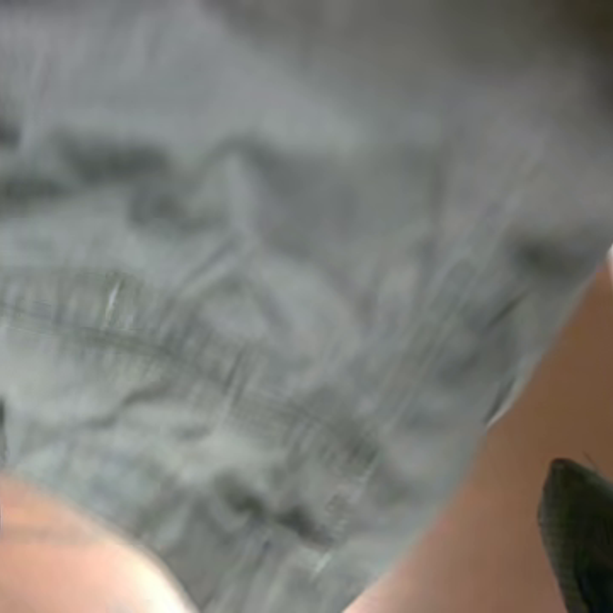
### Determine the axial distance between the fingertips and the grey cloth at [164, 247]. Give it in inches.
6.0 inches from the fingertips.

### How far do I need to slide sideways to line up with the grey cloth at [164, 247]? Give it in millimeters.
Estimate: 43 millimeters left.

